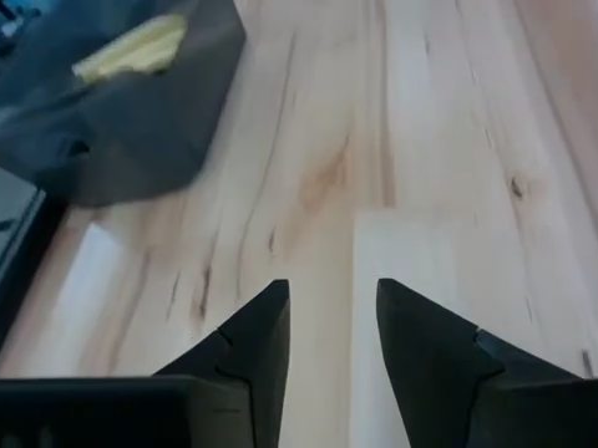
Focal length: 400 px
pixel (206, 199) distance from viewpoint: 10 in.
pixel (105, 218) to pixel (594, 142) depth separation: 4 in.
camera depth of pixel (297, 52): 12 in.
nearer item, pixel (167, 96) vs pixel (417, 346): Pixel (417, 346).
